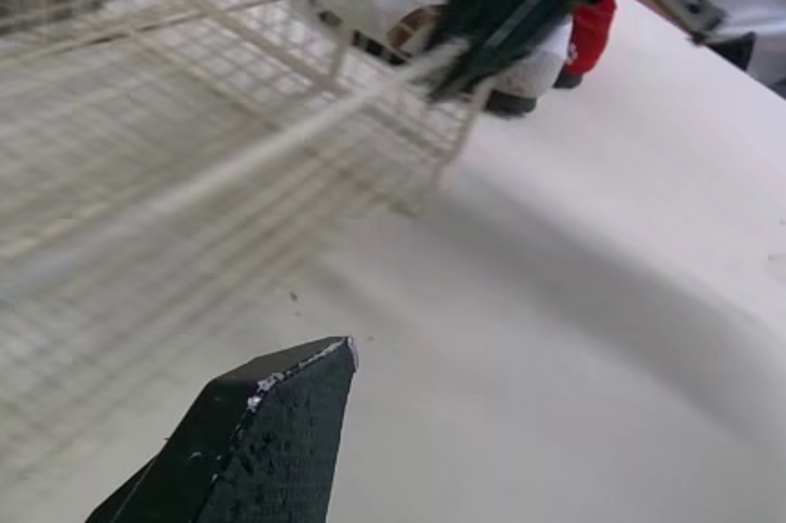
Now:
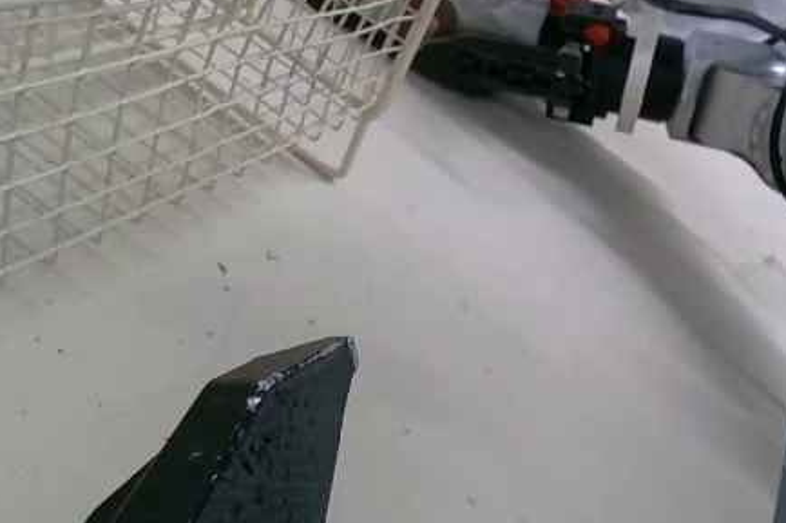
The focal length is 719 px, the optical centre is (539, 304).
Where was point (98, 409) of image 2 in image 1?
hidden
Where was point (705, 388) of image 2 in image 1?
[735, 381]
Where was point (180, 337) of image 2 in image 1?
hidden
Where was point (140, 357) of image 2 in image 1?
hidden
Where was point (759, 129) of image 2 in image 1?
moved
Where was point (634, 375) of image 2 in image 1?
[666, 373]
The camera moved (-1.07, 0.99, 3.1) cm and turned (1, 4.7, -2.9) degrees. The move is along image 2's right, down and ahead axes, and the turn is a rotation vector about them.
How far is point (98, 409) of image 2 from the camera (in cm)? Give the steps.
Same point in image 1: hidden, so can't triangulate
Depth by eye ≈ 17.8 cm
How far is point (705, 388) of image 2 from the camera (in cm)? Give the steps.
Same point in image 1: (735, 381)
Lens distortion: small
Without the rotation = (735, 381) rotated by (-1, -4.7, 2.9) degrees = (669, 400)
Parallax in x = 669 − 705 = -36 px
Pixels from centre = 669 − 539 = 130 px
Depth = (focal length × move right − pixels from centre × move ahead) ÷ parallax = (719 × (-1.07) − 130 × 3.1) ÷ (-36) = (-769.33 − 403) ÷ (-36) = -1172.33 ÷ (-36) = 32.6 cm
